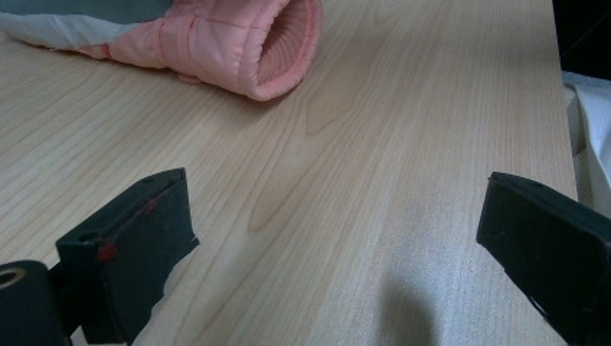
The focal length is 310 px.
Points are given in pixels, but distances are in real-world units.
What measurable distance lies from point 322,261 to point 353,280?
0.044 feet

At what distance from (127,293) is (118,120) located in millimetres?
119

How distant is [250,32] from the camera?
5.44 inches

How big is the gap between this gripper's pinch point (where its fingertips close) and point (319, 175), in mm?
30

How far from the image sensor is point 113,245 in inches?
2.37

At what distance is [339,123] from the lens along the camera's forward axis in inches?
6.45

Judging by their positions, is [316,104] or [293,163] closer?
[293,163]

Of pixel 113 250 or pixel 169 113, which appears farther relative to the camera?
pixel 169 113

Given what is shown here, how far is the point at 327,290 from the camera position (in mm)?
111

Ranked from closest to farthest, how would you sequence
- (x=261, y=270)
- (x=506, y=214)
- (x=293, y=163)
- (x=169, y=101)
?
(x=506, y=214) < (x=261, y=270) < (x=293, y=163) < (x=169, y=101)

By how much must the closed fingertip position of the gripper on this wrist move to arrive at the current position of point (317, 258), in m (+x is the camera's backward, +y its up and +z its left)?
(-0.005, -0.025, 0.005)

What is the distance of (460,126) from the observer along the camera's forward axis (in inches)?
6.62

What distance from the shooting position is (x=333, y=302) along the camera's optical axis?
109 mm

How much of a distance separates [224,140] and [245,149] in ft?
0.039

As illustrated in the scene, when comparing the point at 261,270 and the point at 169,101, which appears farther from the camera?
the point at 169,101

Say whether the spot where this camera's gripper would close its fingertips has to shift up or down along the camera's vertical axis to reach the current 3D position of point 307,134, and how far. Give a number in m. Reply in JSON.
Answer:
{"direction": "up", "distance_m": 0.027}

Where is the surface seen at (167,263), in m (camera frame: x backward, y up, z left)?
(-0.080, -0.023, 0.036)

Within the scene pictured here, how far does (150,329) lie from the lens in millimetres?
100

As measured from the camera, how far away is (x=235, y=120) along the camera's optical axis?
0.161 meters

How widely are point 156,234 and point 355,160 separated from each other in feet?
0.319

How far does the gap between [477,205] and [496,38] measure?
161mm

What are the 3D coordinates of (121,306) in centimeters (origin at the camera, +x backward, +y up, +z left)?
(-6.3, -2.7, 3.7)

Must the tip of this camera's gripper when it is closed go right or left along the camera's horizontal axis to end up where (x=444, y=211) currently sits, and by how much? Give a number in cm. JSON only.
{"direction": "right", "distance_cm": 5.0}

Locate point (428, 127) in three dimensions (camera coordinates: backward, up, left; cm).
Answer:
(-16.6, 2.4, -6.5)

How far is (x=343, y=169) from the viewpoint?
0.476 ft

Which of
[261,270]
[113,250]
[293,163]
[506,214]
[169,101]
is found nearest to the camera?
[113,250]

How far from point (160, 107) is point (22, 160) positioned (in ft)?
0.206
